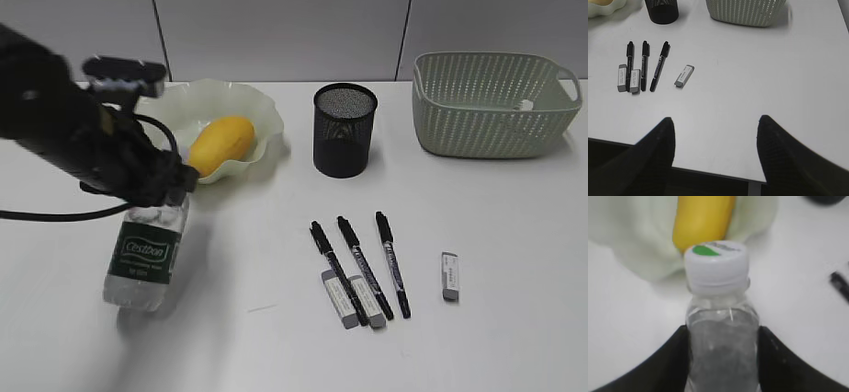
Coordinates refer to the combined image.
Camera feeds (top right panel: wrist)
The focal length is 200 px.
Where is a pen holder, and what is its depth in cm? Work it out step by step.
Location: (662, 10)
Edges: (648, 12), (678, 12)
Size in pixels = 678 - 648 = 30 px
True size ≈ 7.3 cm
Depth = focal length · true size / size in pixels = 200 · 7.3 / 30 = 48.7 cm
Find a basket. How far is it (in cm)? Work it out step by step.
Location: (747, 10)
Edges: (709, 13), (778, 13)
Size in pixels = 778 - 709 = 69 px
True size ≈ 17.1 cm
Depth = focal length · true size / size in pixels = 200 · 17.1 / 69 = 49.6 cm
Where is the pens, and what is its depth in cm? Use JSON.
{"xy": [643, 65], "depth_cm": 42.2}
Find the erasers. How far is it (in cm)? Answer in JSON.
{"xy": [684, 76], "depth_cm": 40.5}
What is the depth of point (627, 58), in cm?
44.2
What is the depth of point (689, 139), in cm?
34.0
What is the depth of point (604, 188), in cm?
5.6
